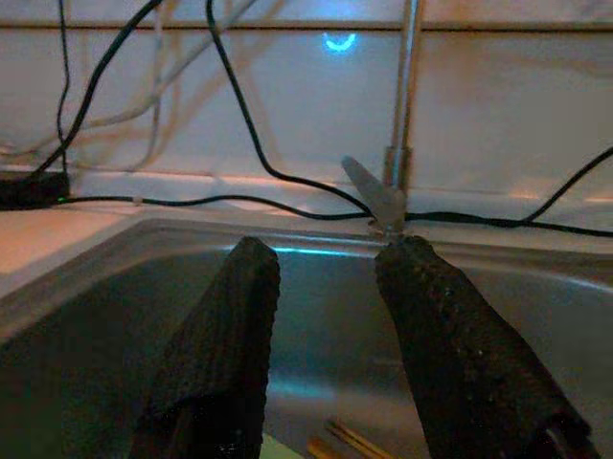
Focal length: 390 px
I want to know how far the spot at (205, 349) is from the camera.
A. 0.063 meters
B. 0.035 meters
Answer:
A
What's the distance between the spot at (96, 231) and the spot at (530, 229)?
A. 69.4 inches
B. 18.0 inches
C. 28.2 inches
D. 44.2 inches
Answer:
B
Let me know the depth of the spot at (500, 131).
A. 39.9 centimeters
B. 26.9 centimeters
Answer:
A
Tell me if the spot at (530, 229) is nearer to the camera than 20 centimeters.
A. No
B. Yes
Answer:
A
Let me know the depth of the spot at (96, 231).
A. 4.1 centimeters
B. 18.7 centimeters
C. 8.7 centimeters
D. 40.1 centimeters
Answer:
D
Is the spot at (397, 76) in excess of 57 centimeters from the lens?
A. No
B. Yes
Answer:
A
